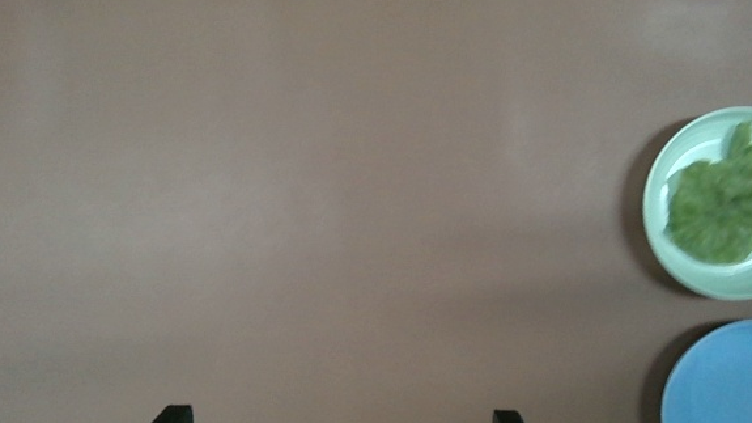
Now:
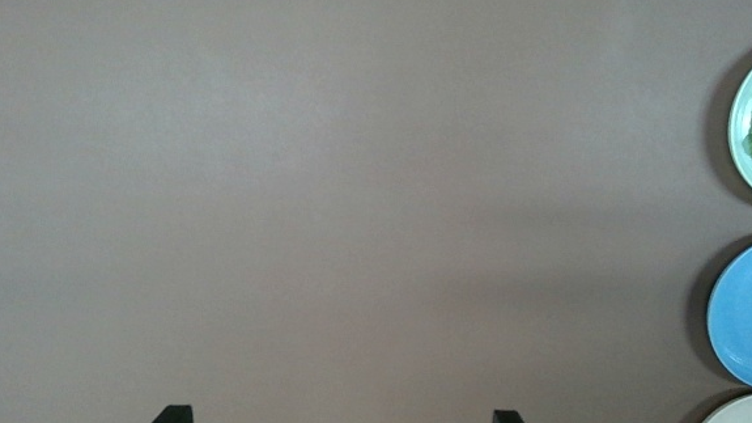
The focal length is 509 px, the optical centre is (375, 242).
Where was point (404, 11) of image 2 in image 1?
[287, 132]
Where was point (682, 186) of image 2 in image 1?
[608, 283]
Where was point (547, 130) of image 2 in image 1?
[455, 239]
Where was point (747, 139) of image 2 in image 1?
[667, 229]
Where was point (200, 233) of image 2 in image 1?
[90, 390]
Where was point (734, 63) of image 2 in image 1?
[639, 151]
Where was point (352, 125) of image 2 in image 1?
[244, 256]
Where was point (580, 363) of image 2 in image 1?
out of view
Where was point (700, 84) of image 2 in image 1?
[608, 175]
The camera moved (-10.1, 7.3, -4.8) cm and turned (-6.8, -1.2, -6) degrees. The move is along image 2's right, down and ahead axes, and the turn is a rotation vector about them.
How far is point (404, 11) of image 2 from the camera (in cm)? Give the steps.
In image 1: (287, 132)
Lens distortion: small
Without the rotation = (287, 132) rotated by (6.8, 1.2, 6) degrees = (311, 59)
Shift in x = 311 − 404 = -93 px
Pixels from centre = 311 − 375 = -64 px
Depth = (focal length × move right − pixels from centre × move ahead) ÷ shift = (509 × (-10.1) − (-64) × (-4.8)) ÷ (-93) = (-5140.9 − 307.2) ÷ (-93) = -5448.1 ÷ (-93) = 58.6 cm
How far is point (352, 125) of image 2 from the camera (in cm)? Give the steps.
In image 1: (244, 256)
Lens distortion: small
Without the rotation = (244, 256) rotated by (6.8, 1.2, 6) degrees = (257, 182)
Shift in x = 257 − 352 = -95 px
Pixels from centre = 257 − 375 = -118 px
Depth = (focal length × move right − pixels from centre × move ahead) ÷ shift = (509 × (-10.1) − (-118) × (-4.8)) ÷ (-95) = (-5140.9 − 566.4) ÷ (-95) = -5707.3 ÷ (-95) = 60.1 cm
